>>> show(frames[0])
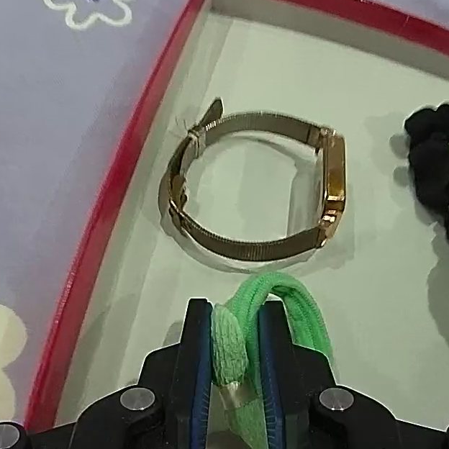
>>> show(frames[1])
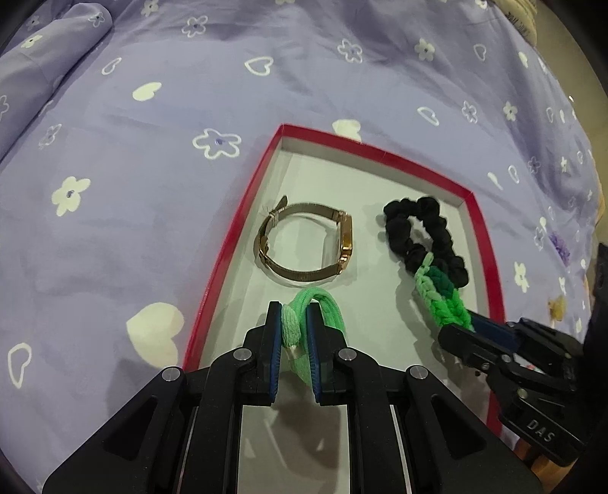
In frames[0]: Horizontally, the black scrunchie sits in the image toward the right.
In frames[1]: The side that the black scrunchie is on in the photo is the right.
